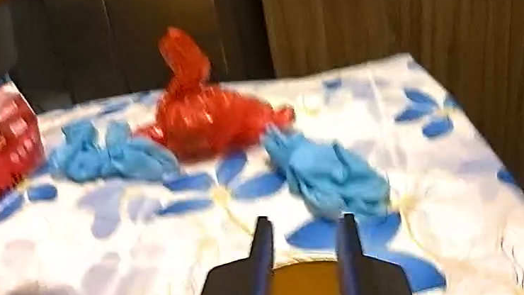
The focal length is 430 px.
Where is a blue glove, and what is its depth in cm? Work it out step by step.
Pixel: (335, 182)
Opposite edges: (314, 213), (333, 143)
Span in the image = √((333 - 314)² + (213 - 143)²) = 73 px
Actual span ≈ 5.1 cm
Distance from the camera = focal length · actual span / span in the image = 430 · 5.1 / 73 = 30.0 cm
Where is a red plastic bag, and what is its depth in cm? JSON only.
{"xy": [202, 122], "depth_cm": 34.3}
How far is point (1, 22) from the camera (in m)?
1.072
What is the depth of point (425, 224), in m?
0.274
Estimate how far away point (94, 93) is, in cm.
120.5
